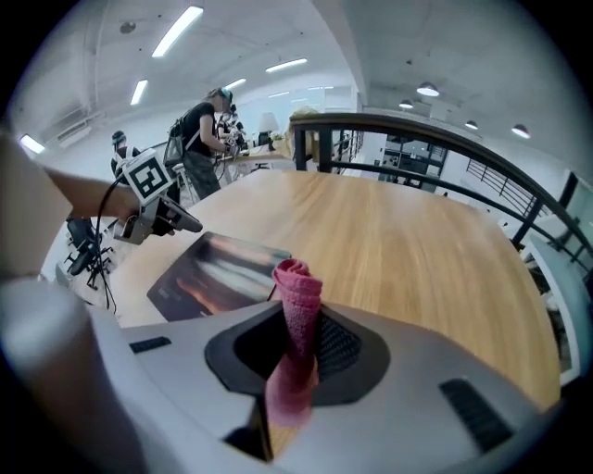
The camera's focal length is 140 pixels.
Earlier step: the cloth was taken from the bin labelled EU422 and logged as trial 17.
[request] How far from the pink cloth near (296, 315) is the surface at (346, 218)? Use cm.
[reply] 27.3cm
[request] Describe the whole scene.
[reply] A gripper holds a rolled pink cloth above a light wooden table, with a dark flat rectangular item lying on it. At the left, an arm reaches in with a second handheld device bearing a square tag. Behind the table is a bright white room with ceiling lights, a black railing and people standing in the background.
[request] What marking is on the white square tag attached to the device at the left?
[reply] It has a blocky black-and-white marker pattern, like a printed code.
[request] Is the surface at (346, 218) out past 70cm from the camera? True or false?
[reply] false
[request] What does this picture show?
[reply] It shows a wide-angle view from a gripper holding a pink cloth over a wooden table in a bright indoor space.
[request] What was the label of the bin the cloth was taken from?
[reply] The bin was labelled EU422.
